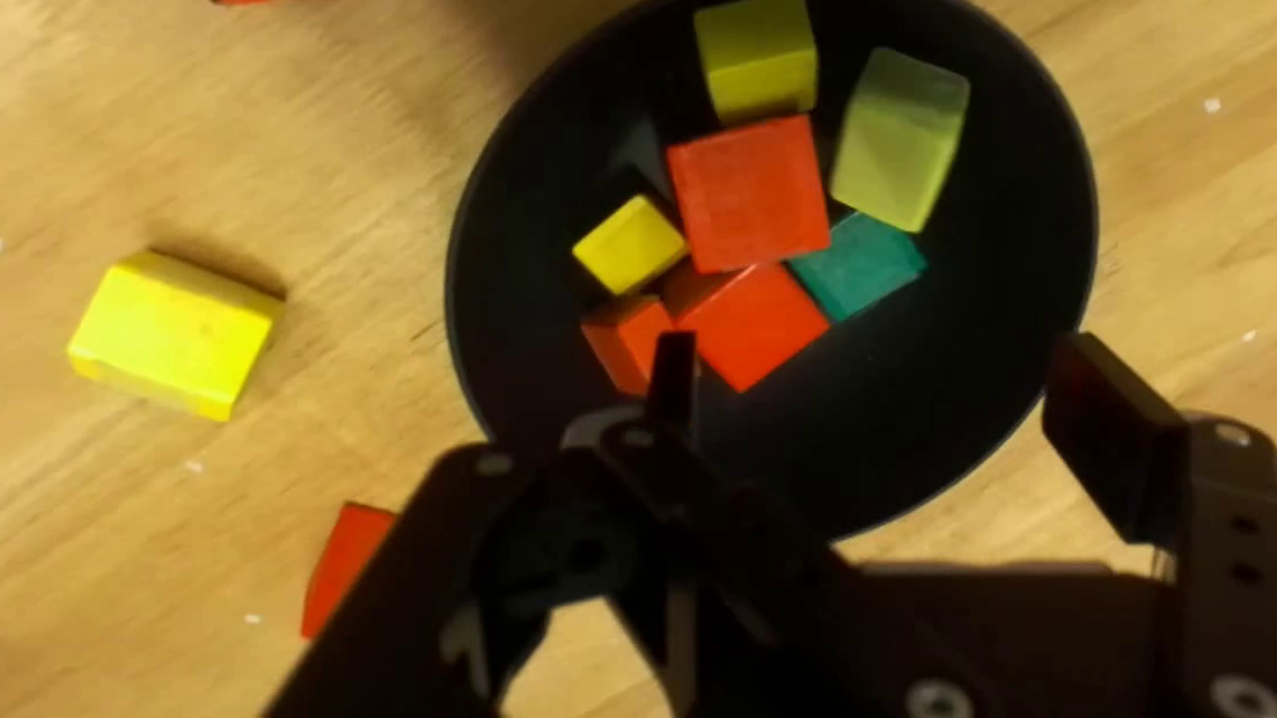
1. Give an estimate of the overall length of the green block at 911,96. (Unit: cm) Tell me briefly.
Roughly 4.2 cm.
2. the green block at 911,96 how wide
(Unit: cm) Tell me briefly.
Roughly 3.0 cm.
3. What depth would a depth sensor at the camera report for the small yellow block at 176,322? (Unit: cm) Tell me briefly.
About 22.7 cm from the camera.
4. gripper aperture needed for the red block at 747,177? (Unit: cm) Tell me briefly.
Something like 3.9 cm.
